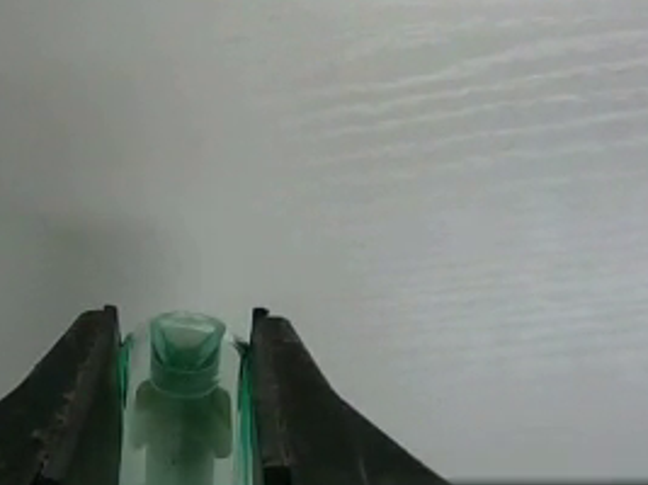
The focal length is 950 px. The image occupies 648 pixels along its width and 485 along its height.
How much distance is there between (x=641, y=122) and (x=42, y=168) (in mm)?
123

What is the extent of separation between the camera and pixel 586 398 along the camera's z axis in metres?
0.22

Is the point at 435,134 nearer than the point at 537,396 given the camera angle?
Yes

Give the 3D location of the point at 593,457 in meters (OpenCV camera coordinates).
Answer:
(0.062, 0.050, 0.227)

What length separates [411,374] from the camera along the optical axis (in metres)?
0.21

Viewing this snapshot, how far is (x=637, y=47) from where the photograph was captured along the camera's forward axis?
0.20 m

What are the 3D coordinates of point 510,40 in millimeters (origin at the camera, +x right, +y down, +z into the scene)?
(37, -40, 192)

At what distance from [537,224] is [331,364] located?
0.05m

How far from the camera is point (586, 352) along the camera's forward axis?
218 mm

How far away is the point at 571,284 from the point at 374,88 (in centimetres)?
6.2

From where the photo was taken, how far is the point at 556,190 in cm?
20.4

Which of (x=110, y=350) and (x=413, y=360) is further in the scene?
(x=413, y=360)

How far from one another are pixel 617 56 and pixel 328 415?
0.409 ft

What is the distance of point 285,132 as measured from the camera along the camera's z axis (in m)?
0.19

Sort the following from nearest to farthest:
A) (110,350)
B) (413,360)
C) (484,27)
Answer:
(110,350)
(484,27)
(413,360)

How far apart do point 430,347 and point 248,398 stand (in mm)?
77

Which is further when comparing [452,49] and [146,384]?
[452,49]

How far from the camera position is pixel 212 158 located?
0.19 metres

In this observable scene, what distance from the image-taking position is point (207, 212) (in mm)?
196

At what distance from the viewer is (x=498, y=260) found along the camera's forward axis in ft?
0.68

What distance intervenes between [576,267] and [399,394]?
47 mm

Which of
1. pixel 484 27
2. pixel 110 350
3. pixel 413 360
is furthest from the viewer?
pixel 413 360

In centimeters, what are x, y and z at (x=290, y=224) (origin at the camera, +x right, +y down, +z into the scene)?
(-0.7, -0.4, 19.9)
